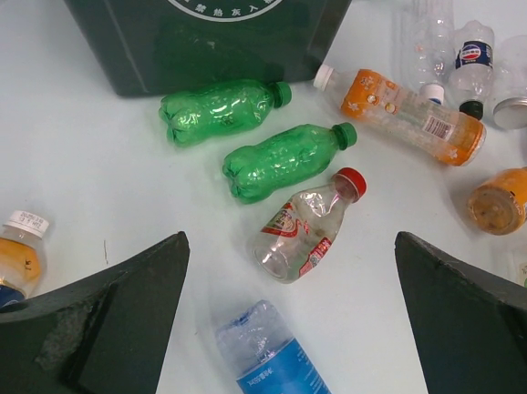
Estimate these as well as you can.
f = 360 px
To hold on to the orange tea bottle seen at (369, 98) for as long as possible while panning, which way should the camera go, right or left? right
Looking from the camera, should the label 'the small orange-filled bottle seen at (501, 205) is on the right of the red cap seen at (349, 174)' be rejected? no
If I nudge the orange tea bottle seen at (369, 98) horizontally to increase its separation from the gripper, does it move right or left? right
If this photo were printed on clear film and viewed from the back, would the red cap seen at (349, 174) be on the left or right of the small orange-filled bottle seen at (501, 205)? right
